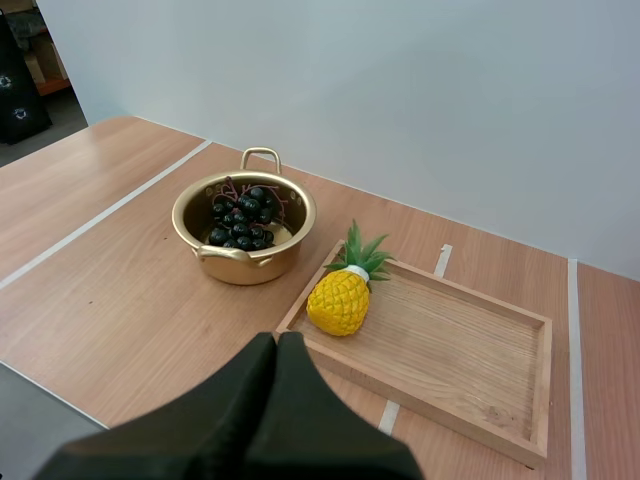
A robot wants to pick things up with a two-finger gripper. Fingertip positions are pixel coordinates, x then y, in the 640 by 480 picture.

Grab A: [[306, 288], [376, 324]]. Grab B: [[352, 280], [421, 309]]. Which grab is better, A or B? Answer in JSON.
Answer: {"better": "A", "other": "finger_hits_object"}

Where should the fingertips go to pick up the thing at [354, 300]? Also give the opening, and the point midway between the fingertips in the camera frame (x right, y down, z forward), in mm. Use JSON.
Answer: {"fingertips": [[312, 272], [378, 301]], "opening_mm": 80, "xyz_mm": [24, 47, 425]}

